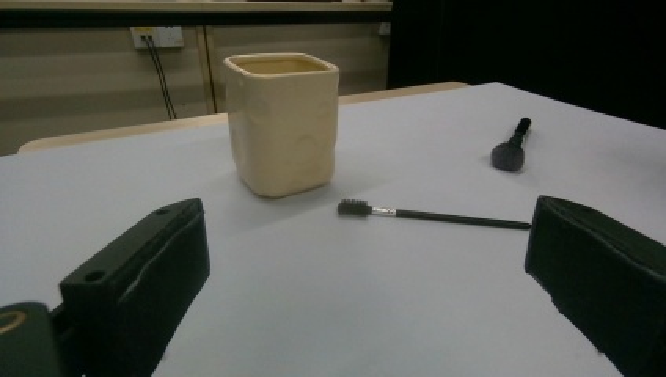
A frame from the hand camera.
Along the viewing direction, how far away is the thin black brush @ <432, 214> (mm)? Roughly 290 millimetres
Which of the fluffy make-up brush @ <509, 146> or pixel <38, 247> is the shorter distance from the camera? Pixel <38, 247>
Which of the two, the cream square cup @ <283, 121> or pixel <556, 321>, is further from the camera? The cream square cup @ <283, 121>
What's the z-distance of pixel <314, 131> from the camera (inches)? Roughly 11.2 inches
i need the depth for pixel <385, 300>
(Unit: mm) Roughly 215 millimetres
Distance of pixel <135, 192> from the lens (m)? Roughly 0.305 metres
